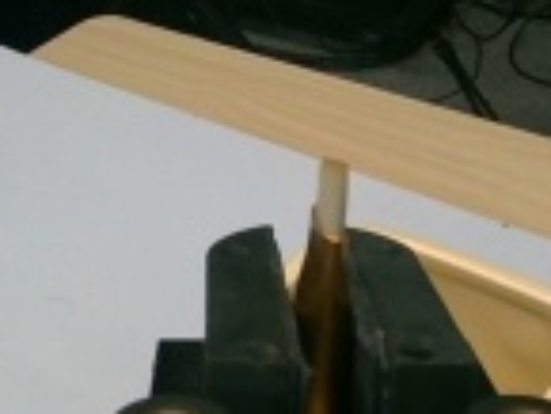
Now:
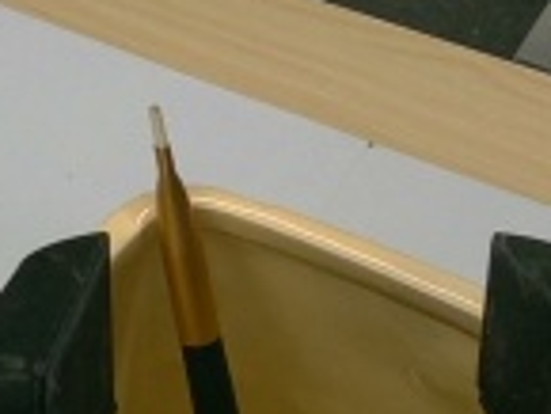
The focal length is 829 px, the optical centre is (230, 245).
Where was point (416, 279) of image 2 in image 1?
[499, 278]
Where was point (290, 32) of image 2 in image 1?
[444, 141]
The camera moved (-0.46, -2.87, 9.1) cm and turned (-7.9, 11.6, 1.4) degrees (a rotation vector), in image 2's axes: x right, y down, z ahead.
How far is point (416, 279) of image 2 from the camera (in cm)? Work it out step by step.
In image 1: (499, 278)
Lens distortion: small
With the camera's turn undone = (499, 278) rotated by (7.9, -11.6, -1.4) degrees = (323, 160)
Shift in y = 160 - 279 = -119 px
Pixels from centre = 160 - 245 = -85 px
Depth = (focal length * move down - pixels from centre * move ahead) / shift = (829 * (-2.87) - (-85) * 9.1) / (-119) = (-2379.23 - (-773.5)) / (-119) = -1605.73 / (-119) = 13.5 cm
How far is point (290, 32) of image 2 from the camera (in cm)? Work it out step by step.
In image 1: (444, 141)
Lens distortion: small
With the camera's turn undone = (444, 141) rotated by (7.9, -11.6, -1.4) degrees = (271, 24)
Shift in x = 271 - 290 = -19 px
Pixels from centre = 271 - 230 = 41 px
Depth = (focal length * move right - pixels from centre * move ahead) / shift = (829 * (-0.46) - 41 * 9.1) / (-19) = (-381.34 - 373.1) / (-19) = -754.44 / (-19) = 39.7 cm
